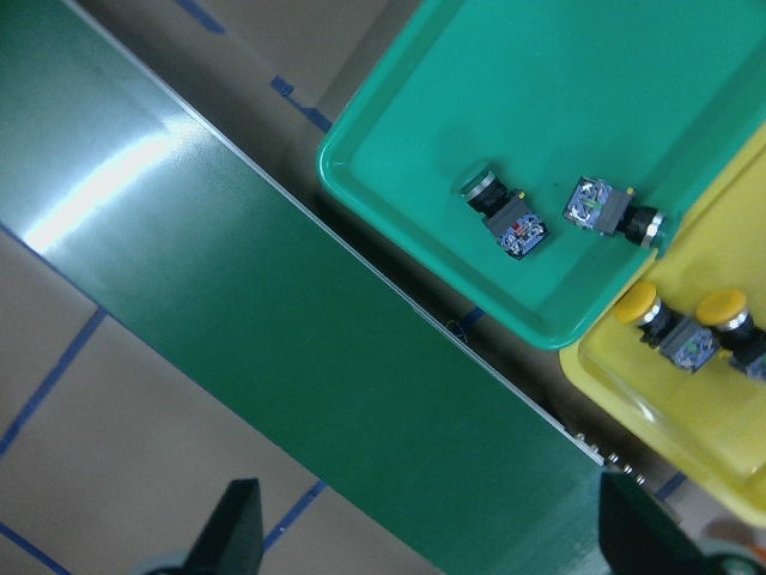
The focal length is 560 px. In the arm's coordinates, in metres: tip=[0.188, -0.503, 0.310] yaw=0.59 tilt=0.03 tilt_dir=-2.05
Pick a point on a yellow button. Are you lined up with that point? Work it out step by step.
Yellow button: pixel (637, 302)
Where the gripper would land: (412, 324)
Error right in the picture ≈ 0.178 m
Error up in the picture ≈ 0.006 m
Picture right, in the arm's axes = (cos(yaw), sin(yaw)) = (cos(0.59), sin(0.59)) = (0.831, 0.556)
Picture up, in the arm's axes = (-sin(yaw), cos(yaw)) = (-0.556, 0.831)
Move = error right × picture right + error up × picture up = 0.178 × (0.831, 0.556) + 0.006 × (-0.556, 0.831) = (0.145, 0.104) m
Goal = tip + move = (0.188, -0.503) + (0.145, 0.104) = (0.333, -0.399) m
Distance to move = √(0.145² + 0.104²) = 0.178 m
Lined up (within 0.02 m)? 0.178 ≥ 0.02, so no
